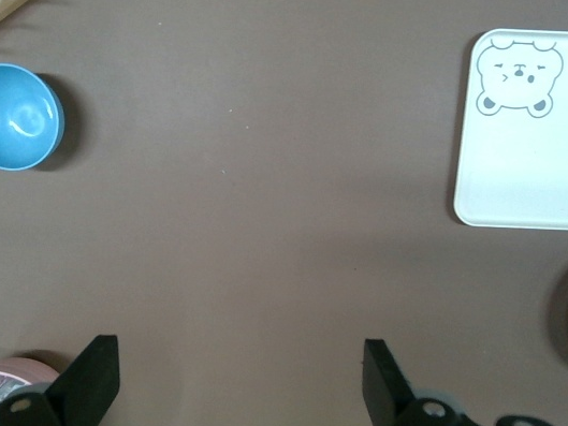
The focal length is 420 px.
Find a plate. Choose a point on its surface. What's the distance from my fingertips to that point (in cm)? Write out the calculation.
Where the fingertips would meet: at (242, 361), depth ≈ 16.4 cm
Plate: at (534, 156), depth ≈ 57.9 cm
Forward = object depth - fingertip depth = 57.9 - 16.4 = 41.5 cm
Right of the fingertips ≈ 38.3 cm
Down from the fingertips ≈ -13.0 cm
Total distance = sqrt(forward^2 + right^2 + down^2) = sqrt(41.5^2 + 38.3^2 + (-13.0)^2) = 57.9 cm
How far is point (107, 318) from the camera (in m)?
0.63
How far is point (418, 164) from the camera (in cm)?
58.5
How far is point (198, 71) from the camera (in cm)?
56.7
